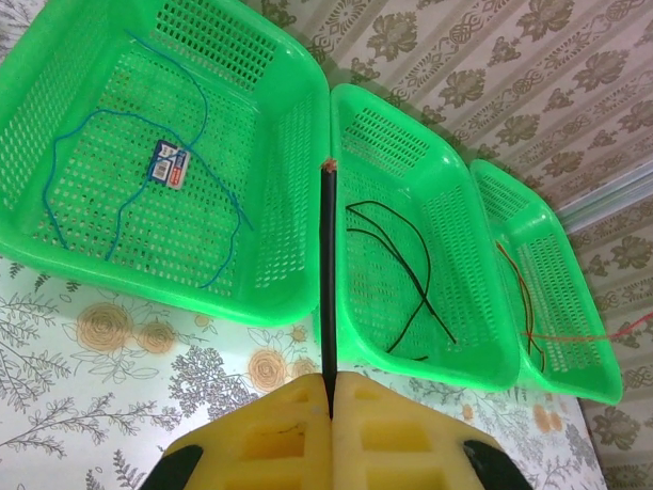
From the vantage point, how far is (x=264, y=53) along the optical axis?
507 millimetres

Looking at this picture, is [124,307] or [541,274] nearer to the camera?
[124,307]

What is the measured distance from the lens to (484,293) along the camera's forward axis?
52.9 centimetres

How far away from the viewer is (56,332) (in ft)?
0.99

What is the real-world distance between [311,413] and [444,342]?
501 millimetres

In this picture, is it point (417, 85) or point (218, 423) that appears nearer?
point (218, 423)

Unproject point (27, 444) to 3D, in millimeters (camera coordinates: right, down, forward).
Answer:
(-194, 129, 266)

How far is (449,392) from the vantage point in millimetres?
528

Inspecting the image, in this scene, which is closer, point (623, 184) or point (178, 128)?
point (178, 128)

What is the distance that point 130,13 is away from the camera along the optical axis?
445mm

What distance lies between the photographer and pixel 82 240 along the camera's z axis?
0.34 m

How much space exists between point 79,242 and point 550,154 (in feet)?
2.42

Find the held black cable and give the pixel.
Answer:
[328,275]

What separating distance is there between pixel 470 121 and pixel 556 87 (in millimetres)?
129

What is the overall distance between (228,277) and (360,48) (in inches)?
14.25

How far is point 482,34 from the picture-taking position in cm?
54.7

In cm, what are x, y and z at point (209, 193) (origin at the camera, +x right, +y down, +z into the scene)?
(-12.5, -5.5, 44.3)

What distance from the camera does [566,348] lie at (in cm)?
67.9

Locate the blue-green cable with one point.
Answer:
(207, 107)

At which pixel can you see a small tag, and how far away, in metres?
(170, 163), 0.425 metres
